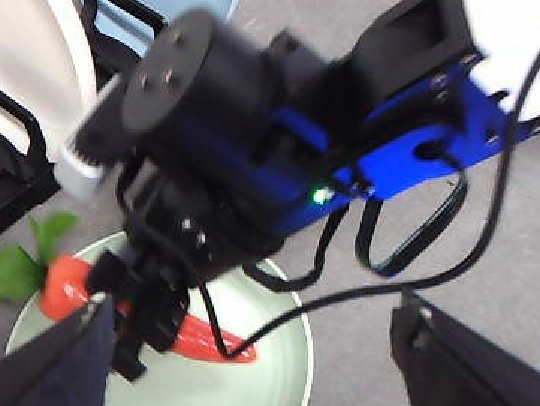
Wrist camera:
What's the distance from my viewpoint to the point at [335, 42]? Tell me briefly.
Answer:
It's about 65.3 centimeters away.
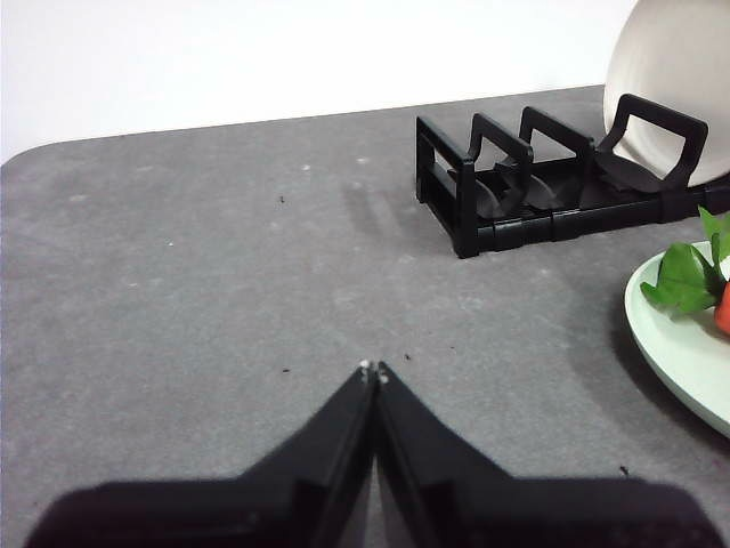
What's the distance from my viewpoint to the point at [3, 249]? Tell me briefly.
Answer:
It's about 44.7 centimeters away.
